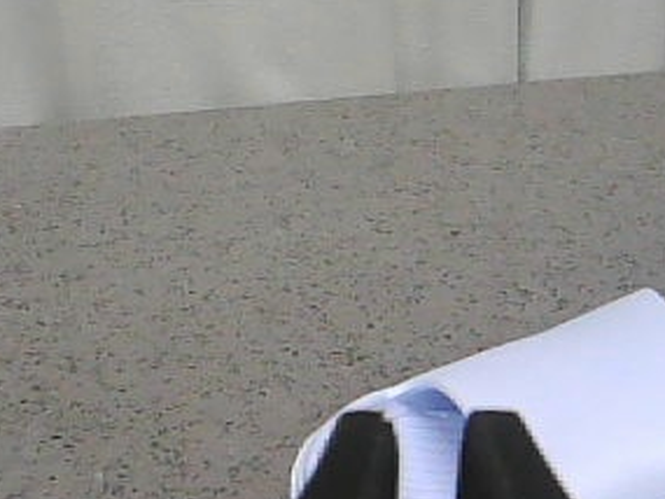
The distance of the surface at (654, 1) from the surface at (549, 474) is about 23.3 in.
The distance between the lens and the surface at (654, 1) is 25.3 in.
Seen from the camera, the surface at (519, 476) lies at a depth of 3.8 in.
